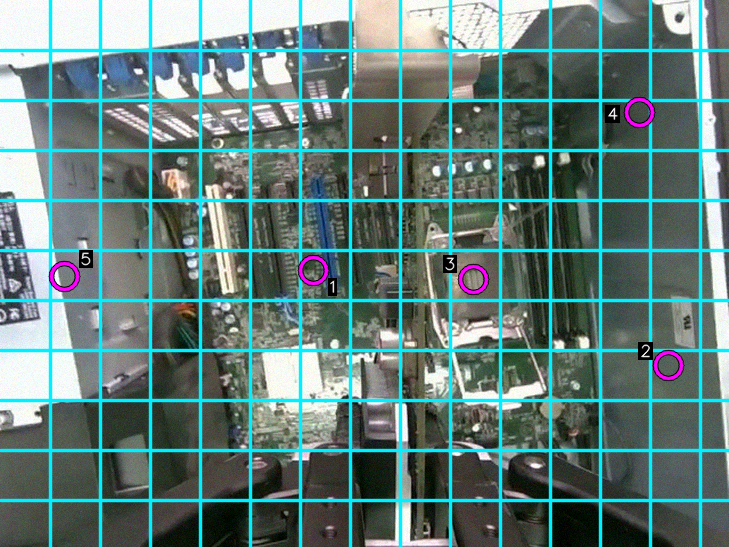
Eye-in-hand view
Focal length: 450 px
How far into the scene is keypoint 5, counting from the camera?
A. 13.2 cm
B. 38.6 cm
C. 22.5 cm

C

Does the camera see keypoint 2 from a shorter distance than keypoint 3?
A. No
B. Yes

B

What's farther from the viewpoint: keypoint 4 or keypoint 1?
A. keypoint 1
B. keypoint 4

A

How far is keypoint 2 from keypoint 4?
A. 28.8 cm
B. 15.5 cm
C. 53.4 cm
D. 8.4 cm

B

